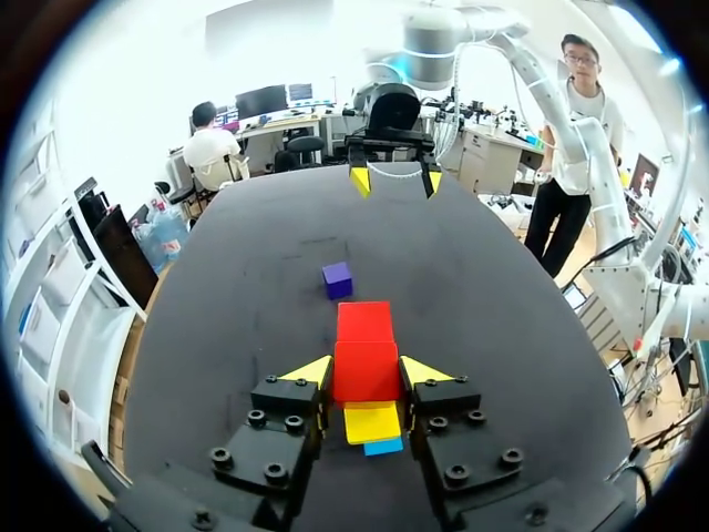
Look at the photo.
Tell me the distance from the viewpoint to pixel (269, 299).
28.9 cm
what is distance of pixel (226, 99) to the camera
181.3 cm
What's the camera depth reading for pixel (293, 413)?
6.7 cm
